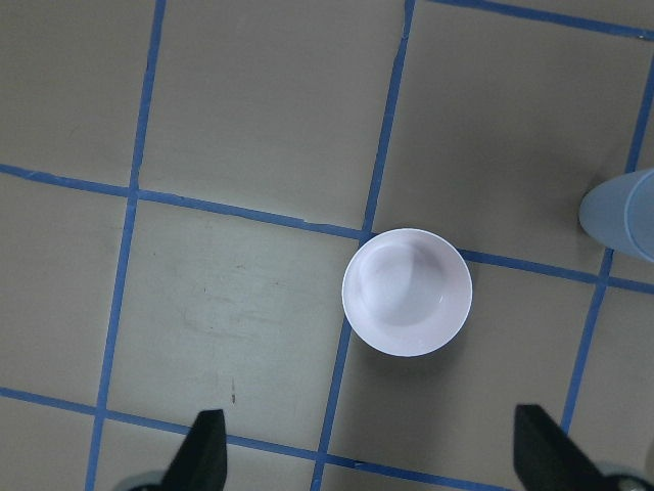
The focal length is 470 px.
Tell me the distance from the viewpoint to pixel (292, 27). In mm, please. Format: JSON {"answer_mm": 460}
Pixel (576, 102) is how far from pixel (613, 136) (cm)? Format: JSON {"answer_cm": 4.9}
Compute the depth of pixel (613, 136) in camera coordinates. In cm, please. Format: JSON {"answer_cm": 45.6}
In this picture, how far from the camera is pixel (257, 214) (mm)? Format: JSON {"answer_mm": 477}
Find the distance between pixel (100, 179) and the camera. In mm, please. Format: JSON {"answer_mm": 481}
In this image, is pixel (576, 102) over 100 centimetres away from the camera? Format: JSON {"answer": false}
